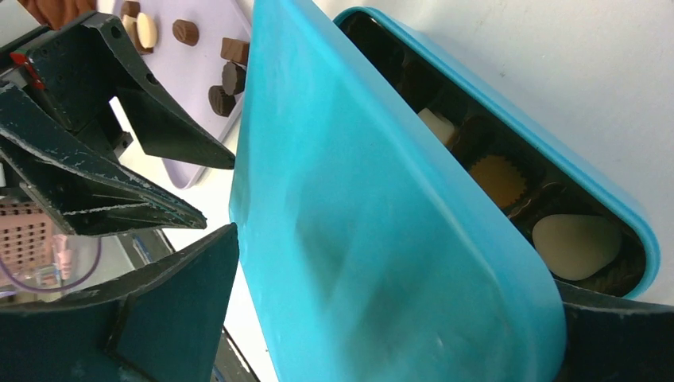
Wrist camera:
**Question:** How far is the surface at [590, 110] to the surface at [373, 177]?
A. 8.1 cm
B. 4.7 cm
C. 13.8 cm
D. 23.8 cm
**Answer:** C. 13.8 cm

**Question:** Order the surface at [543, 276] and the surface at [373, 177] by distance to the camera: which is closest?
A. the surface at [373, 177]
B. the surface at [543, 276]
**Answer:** B. the surface at [543, 276]

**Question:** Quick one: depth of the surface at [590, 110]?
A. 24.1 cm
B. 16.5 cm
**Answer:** B. 16.5 cm

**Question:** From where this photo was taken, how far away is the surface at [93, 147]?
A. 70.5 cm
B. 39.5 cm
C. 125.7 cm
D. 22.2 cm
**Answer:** D. 22.2 cm

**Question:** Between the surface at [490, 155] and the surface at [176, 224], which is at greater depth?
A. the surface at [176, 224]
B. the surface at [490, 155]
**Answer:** A. the surface at [176, 224]

